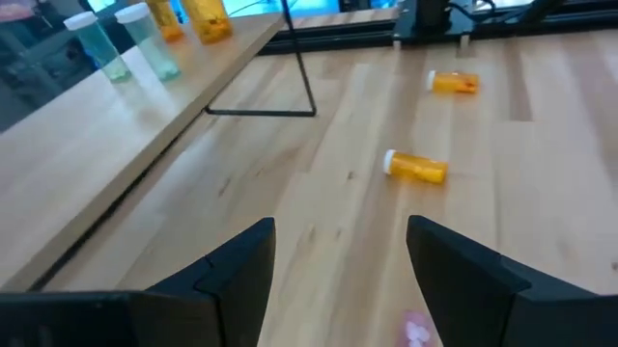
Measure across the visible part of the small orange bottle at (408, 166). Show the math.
True size ≈ 6.3 cm
Edge pixels: (383, 160), (445, 175)
Apparent size = √((445 - 383)² + (175 - 160)²) = 64 px
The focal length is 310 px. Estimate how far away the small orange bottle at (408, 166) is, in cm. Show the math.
Depth = focal length · true size / apparent size = 310 · 6.3 / 64 = 30.5 cm
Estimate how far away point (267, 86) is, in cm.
55.8
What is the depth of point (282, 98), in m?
0.517
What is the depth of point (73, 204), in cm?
18.8
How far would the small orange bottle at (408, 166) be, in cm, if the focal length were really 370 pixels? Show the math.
Depth = focal length · true size / apparent size = 370 · 6.3 / 64 = 36.4 cm
